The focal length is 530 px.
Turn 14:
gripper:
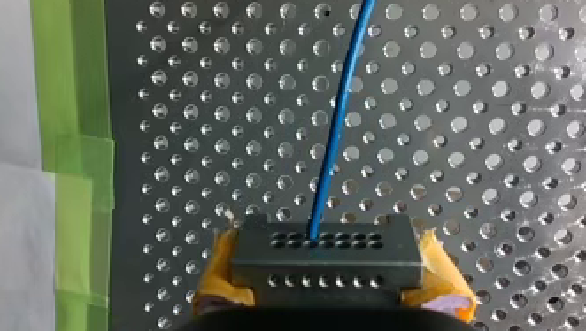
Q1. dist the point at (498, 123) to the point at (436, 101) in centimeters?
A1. Measured in 3D, the distance from the point at (498, 123) to the point at (436, 101) is 3.6 cm.

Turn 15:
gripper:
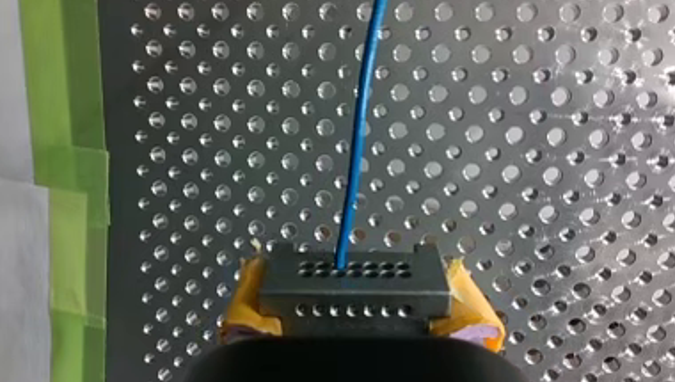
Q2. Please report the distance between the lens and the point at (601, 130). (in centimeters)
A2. From the look of it, the point at (601, 130) is 26.8 cm from the camera.

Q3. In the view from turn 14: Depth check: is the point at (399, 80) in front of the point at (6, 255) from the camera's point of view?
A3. Yes.

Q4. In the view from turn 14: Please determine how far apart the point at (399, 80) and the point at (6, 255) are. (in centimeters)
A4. Measured point to point, the point at (399, 80) and the point at (6, 255) are 29.5 cm apart.

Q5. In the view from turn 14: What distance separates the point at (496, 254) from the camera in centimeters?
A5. The image puts the point at (496, 254) at a depth of 30.2 cm.

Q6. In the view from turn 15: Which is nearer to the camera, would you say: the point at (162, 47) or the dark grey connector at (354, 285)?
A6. Comparing how far the point at (162, 47) and the dark grey connector at (354, 285) are from the camera, the nearer is the dark grey connector at (354, 285).

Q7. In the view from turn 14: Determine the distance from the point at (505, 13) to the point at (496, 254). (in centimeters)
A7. The Euclidean distance from the point at (505, 13) to the point at (496, 254) measures 13.4 cm.

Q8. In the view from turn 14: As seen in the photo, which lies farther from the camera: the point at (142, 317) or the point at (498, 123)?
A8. Between the point at (498, 123) and the point at (142, 317), the one that lies farther from the camera is the point at (142, 317).

